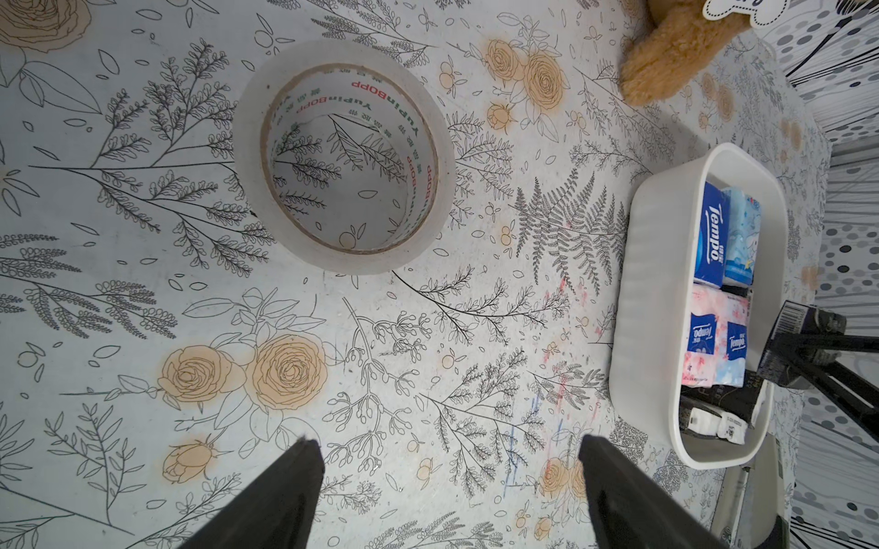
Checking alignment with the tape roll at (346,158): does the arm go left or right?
left

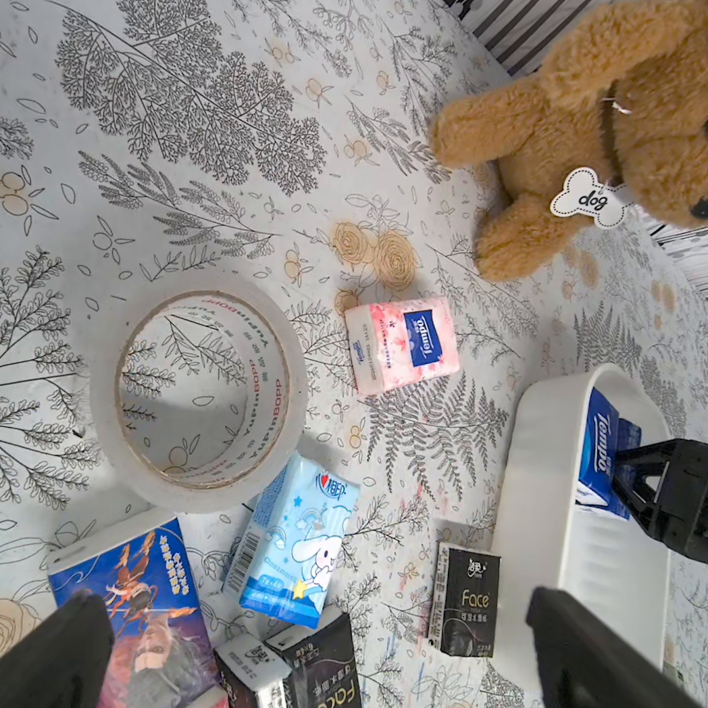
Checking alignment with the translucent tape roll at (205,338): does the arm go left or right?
left

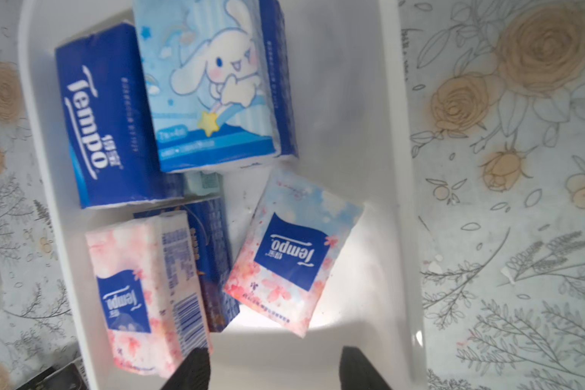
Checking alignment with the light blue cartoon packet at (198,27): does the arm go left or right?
left

